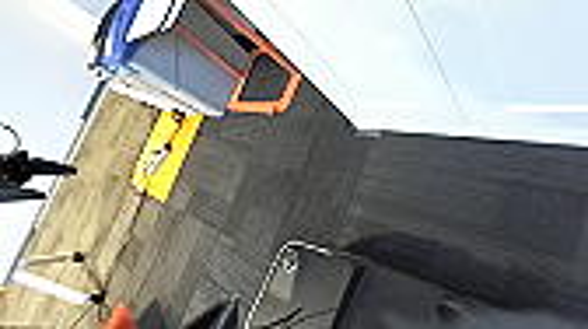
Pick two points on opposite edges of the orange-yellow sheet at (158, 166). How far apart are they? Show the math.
Real span ~ 49.7 cm
Endpoints: (147, 191), (177, 124)
Span in pixels = sqrt((177 - 147)**2 + (191 - 124)**2) = 73 px
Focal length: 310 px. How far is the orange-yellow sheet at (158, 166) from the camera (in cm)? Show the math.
Depth = focal length * real span / span in pixels = 310 * 49.7 / 73 = 211.1 cm
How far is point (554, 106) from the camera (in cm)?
66.0
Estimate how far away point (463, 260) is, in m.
0.83
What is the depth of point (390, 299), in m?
0.69
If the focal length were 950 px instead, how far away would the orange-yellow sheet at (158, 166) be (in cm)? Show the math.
Depth = focal length * real span / span in pixels = 950 * 49.7 / 73 = 646.8 cm
